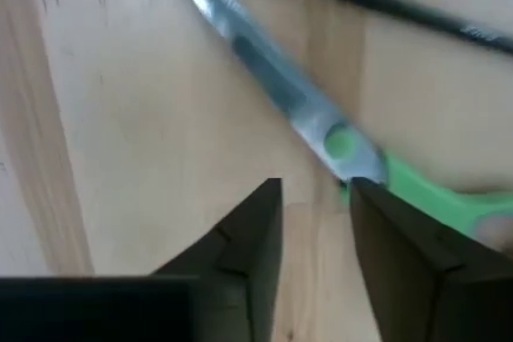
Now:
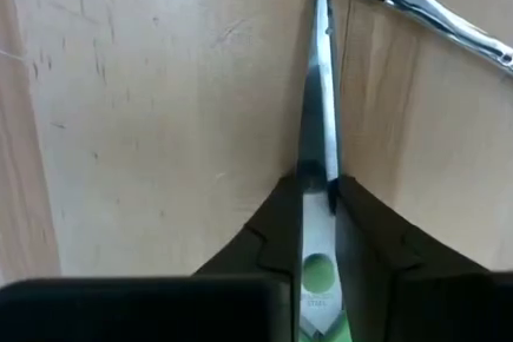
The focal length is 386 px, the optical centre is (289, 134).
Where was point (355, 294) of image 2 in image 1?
on the gripper
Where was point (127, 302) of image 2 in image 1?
on the gripper
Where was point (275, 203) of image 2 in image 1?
on the gripper
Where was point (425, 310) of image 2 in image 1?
on the gripper
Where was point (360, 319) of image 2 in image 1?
on the gripper
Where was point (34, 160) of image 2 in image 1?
[46, 87]
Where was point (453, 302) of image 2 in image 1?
on the gripper
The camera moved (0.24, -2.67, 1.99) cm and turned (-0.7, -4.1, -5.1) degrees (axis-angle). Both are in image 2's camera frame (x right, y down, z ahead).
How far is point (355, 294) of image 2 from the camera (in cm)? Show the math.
Match in image 1: it moves with the camera, so can't triangulate
Depth by eye ≈ 8.0 cm
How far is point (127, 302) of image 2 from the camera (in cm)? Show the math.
Match in image 1: it moves with the camera, so can't triangulate
Depth by eye ≈ 3.5 cm
